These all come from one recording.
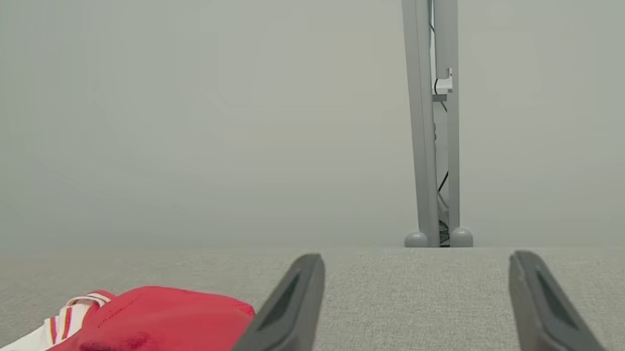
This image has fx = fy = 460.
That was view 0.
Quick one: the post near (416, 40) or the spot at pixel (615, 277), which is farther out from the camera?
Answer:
It's the post near (416, 40).
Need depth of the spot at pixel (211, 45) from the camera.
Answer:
29.4 inches.
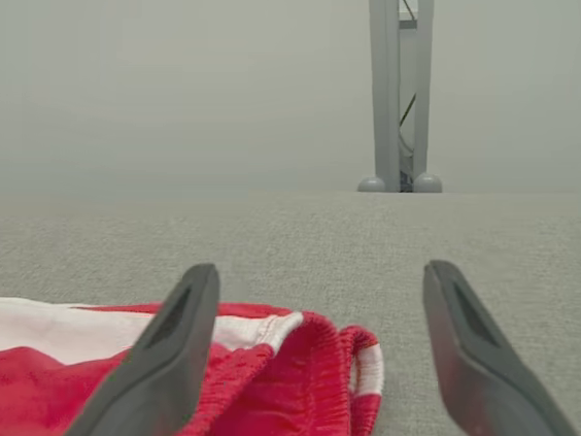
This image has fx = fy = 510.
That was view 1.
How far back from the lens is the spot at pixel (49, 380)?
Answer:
Looks like 8.8 inches.
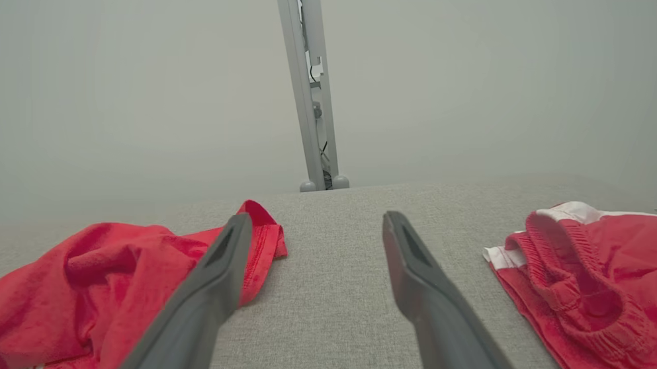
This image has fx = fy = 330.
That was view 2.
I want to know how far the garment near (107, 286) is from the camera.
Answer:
9.1 inches, roughly.
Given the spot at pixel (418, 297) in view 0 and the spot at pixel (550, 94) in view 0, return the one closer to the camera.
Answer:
The nearer one is the spot at pixel (418, 297) in view 0.
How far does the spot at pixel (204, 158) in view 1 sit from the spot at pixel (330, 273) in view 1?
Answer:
Approximately 18.9 inches.
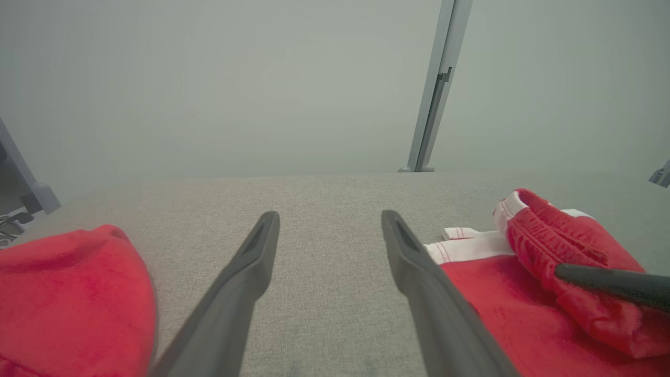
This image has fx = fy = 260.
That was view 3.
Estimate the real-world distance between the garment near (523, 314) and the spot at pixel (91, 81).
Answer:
About 31.8 inches.
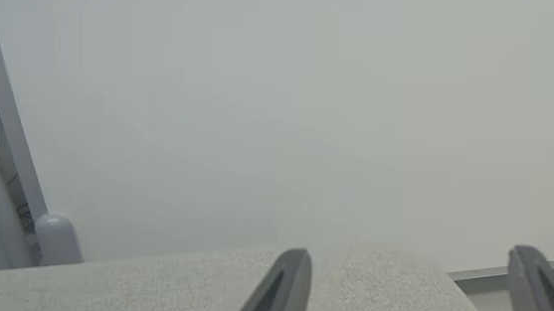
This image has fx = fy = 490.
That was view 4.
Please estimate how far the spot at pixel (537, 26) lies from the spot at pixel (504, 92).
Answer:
My estimate is 3.8 inches.
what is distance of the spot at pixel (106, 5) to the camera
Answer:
It's about 22.3 inches away.
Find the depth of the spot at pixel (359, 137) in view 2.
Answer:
About 28.5 inches from the camera.
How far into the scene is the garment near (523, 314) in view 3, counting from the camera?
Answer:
That's 7.5 inches.
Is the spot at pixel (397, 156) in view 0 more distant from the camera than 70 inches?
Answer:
No
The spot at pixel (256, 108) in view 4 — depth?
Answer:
The depth is 24.7 inches.
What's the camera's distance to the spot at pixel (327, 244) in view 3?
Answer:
Its depth is about 10.4 inches.
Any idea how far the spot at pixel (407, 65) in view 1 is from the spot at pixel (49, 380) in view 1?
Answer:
roughly 21.6 inches
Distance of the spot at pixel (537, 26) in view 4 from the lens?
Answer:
It's 24.2 inches away.
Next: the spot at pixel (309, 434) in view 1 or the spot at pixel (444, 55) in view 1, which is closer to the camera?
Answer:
The spot at pixel (309, 434) in view 1 is closest.
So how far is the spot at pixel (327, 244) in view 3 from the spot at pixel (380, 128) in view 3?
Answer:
About 19.4 inches.
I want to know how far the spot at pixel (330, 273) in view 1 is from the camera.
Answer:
I'd estimate 11.8 inches.
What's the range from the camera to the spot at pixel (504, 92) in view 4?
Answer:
Estimated at 25.6 inches.
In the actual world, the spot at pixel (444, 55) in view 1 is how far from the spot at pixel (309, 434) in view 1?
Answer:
They're about 21.4 inches apart.
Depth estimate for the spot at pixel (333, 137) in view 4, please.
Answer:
The spot at pixel (333, 137) in view 4 sits about 25.8 inches away.
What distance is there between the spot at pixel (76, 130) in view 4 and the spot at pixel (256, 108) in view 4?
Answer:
My estimate is 7.7 inches.
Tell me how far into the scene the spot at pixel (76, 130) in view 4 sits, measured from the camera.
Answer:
Roughly 24.4 inches from the viewpoint.
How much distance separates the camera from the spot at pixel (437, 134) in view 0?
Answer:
28.0 inches.
